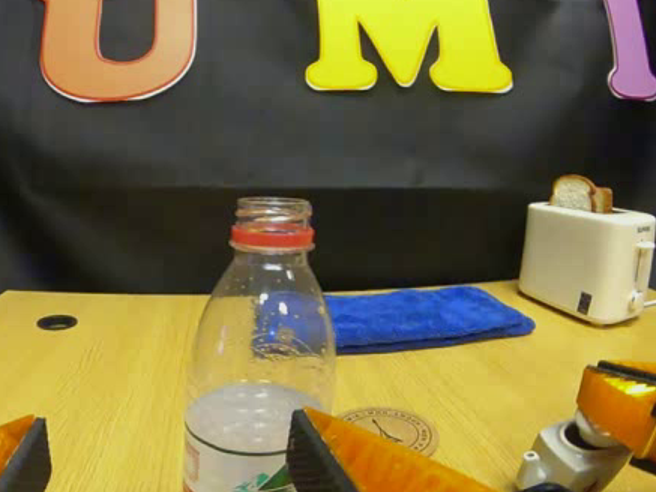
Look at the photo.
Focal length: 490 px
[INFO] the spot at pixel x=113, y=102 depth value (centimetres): 63.5
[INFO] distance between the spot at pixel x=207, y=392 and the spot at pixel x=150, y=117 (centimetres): 60.0
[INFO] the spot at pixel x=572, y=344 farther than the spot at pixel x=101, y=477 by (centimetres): 26.9
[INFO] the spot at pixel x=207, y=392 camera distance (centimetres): 15.8
